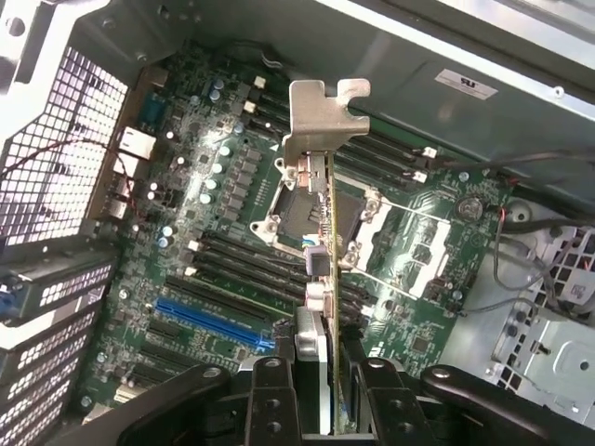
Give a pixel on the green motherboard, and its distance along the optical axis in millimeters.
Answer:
[214, 214], 301 millimeters

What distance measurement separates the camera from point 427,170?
0.292m

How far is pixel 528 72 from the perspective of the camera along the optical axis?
0.153 metres

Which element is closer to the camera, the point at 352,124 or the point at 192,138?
the point at 352,124

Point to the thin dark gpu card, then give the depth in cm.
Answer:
(324, 121), 11.7 cm

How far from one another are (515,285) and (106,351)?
0.363 meters

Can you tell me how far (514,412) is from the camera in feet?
0.272

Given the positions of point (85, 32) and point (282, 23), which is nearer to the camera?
point (85, 32)

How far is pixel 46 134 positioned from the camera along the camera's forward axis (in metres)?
0.193

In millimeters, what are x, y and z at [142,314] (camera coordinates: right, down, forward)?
(-129, 73, 307)

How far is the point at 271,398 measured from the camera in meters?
0.086

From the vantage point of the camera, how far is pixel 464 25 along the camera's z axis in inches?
5.87

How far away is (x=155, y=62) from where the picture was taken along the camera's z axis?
26.9 cm

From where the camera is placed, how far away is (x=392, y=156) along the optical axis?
0.298m

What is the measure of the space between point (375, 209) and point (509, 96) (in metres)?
0.133

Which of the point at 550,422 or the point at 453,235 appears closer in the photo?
the point at 550,422

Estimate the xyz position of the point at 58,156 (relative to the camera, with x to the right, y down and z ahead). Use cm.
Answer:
(-13.8, -4.1, 21.0)

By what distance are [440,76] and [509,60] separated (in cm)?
4.6

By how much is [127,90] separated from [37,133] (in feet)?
0.283
